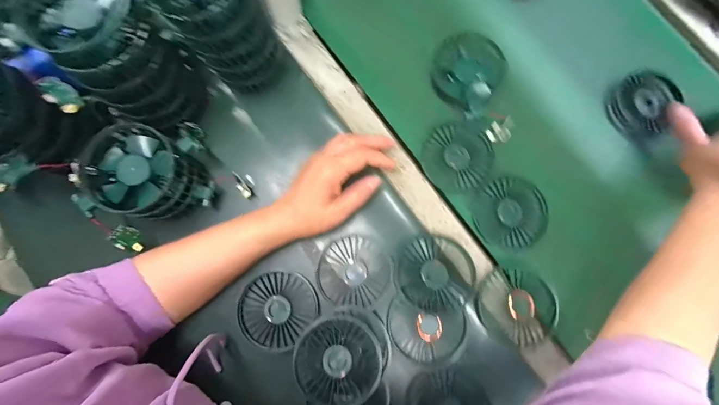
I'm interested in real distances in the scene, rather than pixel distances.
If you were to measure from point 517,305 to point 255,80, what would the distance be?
39.4 cm

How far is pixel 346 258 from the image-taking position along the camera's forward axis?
39.1cm

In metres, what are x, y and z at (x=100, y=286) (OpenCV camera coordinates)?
(-0.243, 0.079, 0.318)

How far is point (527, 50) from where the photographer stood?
56.3cm

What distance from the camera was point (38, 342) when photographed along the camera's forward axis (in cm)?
21.8

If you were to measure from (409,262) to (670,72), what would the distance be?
0.427 m

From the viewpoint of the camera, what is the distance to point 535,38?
21.74 inches

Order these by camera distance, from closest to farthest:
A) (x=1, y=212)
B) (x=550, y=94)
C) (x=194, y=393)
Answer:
1. (x=194, y=393)
2. (x=1, y=212)
3. (x=550, y=94)

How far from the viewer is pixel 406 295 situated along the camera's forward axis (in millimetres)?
387

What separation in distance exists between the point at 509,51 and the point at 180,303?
2.006 feet

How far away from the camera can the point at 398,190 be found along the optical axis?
0.402 meters

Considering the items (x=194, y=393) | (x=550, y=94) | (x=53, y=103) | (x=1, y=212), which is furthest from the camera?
(x=550, y=94)

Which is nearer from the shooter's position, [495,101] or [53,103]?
[53,103]

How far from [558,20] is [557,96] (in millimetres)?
113

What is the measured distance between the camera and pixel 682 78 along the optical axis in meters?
0.437

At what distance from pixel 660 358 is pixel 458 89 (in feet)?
1.068

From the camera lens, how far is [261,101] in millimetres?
435

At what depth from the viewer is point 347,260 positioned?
389 millimetres

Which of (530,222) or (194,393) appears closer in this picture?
(194,393)

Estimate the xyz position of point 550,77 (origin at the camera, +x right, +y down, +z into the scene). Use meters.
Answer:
(0.308, -0.202, 0.549)

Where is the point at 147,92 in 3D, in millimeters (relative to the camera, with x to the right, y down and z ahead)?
(-219, -113, 352)

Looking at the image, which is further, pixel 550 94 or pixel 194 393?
pixel 550 94

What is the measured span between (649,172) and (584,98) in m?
0.158
